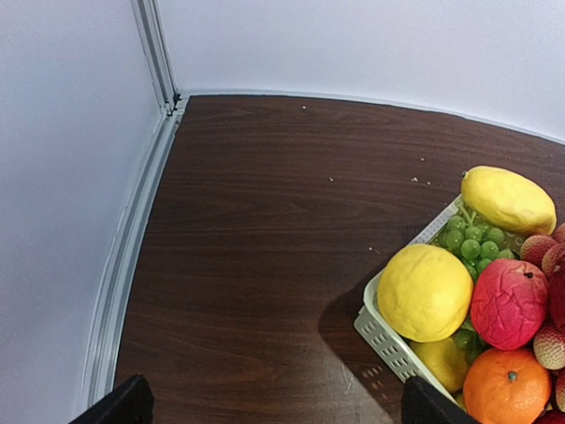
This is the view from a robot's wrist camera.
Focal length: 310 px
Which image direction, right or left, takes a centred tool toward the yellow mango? right
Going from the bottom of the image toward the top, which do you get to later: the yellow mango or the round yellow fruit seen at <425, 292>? the yellow mango
